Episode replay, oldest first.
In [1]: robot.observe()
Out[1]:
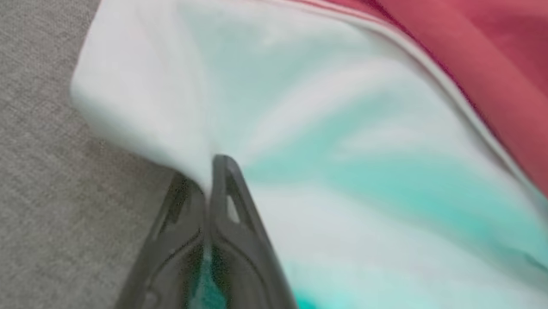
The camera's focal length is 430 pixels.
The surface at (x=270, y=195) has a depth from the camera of 10 cm.
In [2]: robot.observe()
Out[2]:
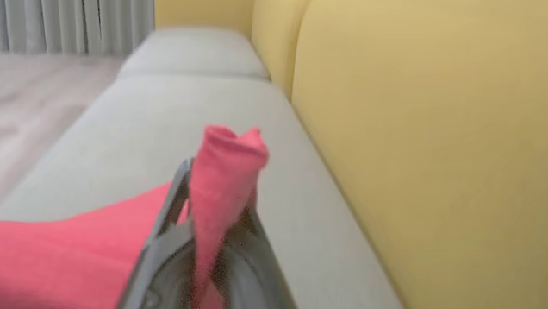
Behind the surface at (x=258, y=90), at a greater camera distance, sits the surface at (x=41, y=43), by 189 cm.
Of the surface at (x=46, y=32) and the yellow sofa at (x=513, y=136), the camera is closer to the yellow sofa at (x=513, y=136).
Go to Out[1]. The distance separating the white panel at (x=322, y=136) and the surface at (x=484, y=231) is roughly 4 cm.
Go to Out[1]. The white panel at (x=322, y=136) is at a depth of 11 cm.
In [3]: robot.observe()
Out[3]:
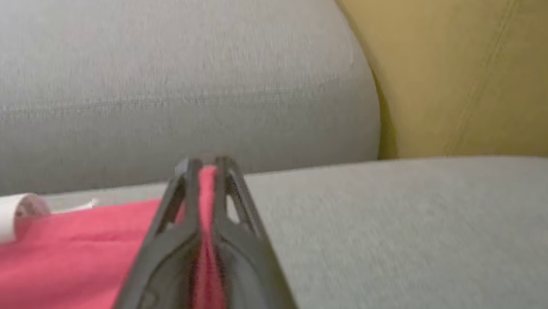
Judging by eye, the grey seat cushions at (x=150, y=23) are 44 cm from the camera.
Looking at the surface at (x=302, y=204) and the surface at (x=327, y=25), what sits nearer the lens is the surface at (x=302, y=204).
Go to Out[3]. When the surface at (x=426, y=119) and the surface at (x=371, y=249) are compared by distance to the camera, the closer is the surface at (x=371, y=249).
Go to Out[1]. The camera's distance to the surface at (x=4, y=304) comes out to 8 cm.
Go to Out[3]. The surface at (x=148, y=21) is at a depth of 44 cm.
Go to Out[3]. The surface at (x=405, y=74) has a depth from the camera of 45 cm.
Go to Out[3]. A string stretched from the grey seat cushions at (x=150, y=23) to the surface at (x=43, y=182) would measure 20 cm.
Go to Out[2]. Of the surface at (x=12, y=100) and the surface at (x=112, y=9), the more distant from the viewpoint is the surface at (x=112, y=9).
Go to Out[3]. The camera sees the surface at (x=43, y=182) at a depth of 39 cm.
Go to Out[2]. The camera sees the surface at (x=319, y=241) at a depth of 57 cm.
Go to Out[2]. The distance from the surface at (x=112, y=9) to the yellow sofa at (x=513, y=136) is 325 cm.
